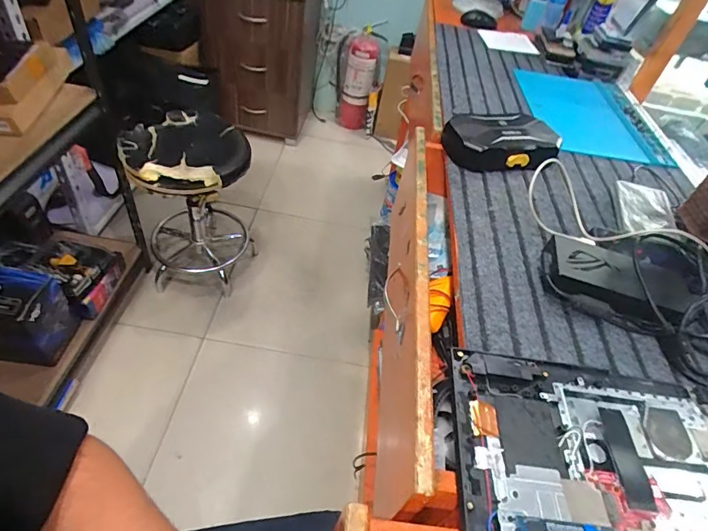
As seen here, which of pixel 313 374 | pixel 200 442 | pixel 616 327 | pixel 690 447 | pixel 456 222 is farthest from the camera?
pixel 313 374

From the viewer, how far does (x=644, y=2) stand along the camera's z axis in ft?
3.145

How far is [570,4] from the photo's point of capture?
1.160 m

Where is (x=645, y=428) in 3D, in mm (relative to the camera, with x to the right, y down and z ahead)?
(273, 152, 403)

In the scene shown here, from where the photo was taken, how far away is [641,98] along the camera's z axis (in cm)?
100.5

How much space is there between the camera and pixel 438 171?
817mm

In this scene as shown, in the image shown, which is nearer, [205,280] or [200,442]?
[200,442]

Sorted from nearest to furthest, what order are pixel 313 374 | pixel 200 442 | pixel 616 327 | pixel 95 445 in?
pixel 95 445 → pixel 616 327 → pixel 200 442 → pixel 313 374

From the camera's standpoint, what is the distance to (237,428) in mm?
1178

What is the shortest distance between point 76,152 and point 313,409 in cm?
122.1

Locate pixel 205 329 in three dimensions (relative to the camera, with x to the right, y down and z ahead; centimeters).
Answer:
(-45.3, 19.4, 131.3)

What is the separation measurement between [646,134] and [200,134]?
1.039 meters

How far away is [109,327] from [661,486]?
4.233 feet

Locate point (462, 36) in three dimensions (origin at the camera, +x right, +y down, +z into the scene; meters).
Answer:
(0.290, -0.611, 1.147)

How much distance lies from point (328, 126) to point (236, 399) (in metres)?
1.584

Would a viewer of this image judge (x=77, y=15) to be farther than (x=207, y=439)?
No

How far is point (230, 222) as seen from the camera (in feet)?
5.061

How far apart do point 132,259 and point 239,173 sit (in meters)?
0.506

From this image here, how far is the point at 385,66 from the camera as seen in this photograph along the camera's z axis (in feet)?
6.742

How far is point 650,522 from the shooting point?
34.0 centimetres

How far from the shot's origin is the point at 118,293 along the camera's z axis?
1.266 meters

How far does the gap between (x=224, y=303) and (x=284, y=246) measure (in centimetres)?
31.9

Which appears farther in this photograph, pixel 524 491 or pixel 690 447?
pixel 690 447
